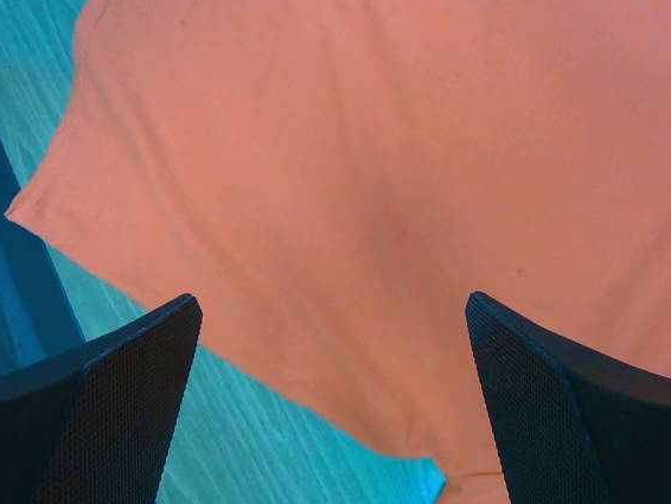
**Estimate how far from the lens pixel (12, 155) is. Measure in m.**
Approximately 0.394 m.

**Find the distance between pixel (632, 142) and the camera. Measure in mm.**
Approximately 251 mm.

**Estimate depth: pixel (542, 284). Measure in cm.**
Approximately 26.1 cm.

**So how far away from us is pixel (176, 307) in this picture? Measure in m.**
Approximately 0.133 m.

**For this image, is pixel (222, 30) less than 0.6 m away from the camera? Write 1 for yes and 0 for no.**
1

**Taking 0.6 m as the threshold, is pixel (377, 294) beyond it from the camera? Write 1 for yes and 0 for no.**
0

